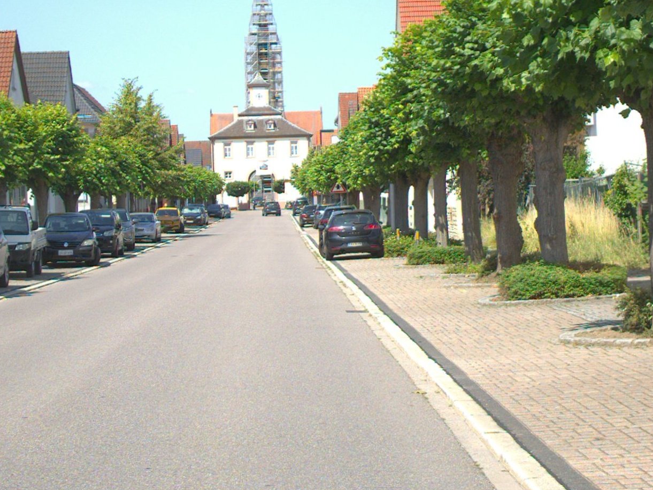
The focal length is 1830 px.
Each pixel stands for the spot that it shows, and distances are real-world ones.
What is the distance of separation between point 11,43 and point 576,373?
6305 cm

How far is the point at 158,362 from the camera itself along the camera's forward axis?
17.6 m

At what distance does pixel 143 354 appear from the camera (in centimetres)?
1858

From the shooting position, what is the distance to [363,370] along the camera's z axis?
16.9 metres

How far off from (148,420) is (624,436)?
11.0 feet

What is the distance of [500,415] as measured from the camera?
1310cm

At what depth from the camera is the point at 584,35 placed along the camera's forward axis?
57.3 ft

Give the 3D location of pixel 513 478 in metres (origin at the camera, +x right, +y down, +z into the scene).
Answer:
(1.05, 1.31, 10.42)

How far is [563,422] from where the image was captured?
12503mm

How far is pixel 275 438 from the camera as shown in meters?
11.9

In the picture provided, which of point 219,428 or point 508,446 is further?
point 219,428

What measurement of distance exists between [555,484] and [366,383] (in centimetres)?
586

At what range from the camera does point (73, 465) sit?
415 inches

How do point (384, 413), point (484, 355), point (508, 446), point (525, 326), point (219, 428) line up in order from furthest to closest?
1. point (525, 326)
2. point (484, 355)
3. point (384, 413)
4. point (219, 428)
5. point (508, 446)

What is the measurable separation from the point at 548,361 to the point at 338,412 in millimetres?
4098

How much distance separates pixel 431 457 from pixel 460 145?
2548cm

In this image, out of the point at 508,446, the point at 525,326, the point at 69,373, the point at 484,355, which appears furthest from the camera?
the point at 525,326

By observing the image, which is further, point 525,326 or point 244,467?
point 525,326

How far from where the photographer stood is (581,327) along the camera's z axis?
21.0 metres

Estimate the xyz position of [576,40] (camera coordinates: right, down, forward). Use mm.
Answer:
(2376, -1930, 17454)

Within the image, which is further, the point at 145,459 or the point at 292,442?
the point at 292,442

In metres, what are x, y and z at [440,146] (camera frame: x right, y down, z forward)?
(2.25, -1.92, 36.17)

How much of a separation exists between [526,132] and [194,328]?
1009 cm
